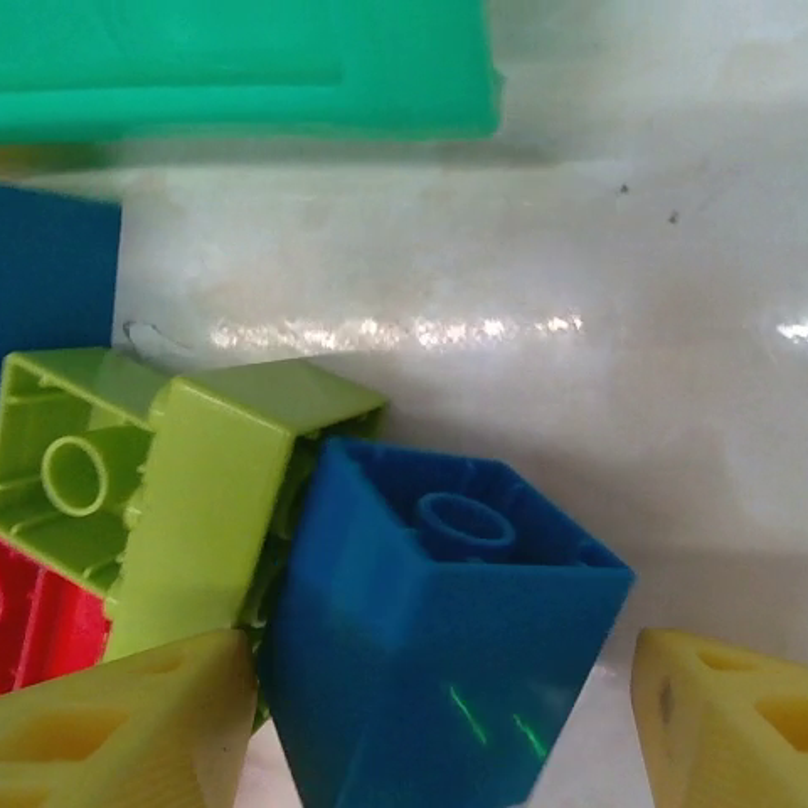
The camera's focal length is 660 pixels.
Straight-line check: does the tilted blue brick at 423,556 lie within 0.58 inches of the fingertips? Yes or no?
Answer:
No.
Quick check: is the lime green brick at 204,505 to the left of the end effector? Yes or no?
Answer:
Yes.
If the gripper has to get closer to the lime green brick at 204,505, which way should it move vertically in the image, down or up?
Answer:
Up.
